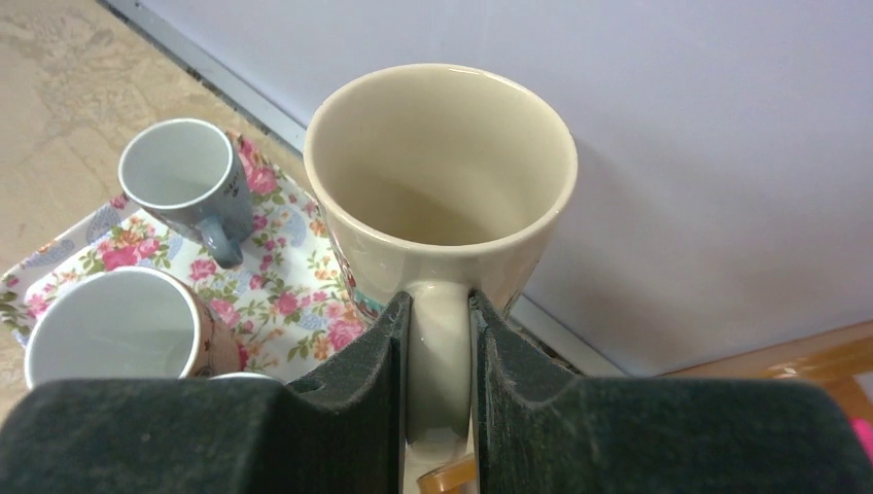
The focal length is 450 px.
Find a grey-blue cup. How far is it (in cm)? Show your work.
Pixel: (180, 167)
Edges: (168, 226), (230, 142)
Apparent size = √((230 - 168)² + (226 - 142)²) = 104 px
Physical size ≈ 6.6 cm
Depth = focal length · physical size / apparent size = 450 · 6.6 / 104 = 28.6 cm
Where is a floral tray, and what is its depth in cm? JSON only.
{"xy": [277, 297], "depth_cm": 34.0}
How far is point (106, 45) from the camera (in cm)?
42.7
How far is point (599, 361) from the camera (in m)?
0.35
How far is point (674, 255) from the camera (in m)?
0.23
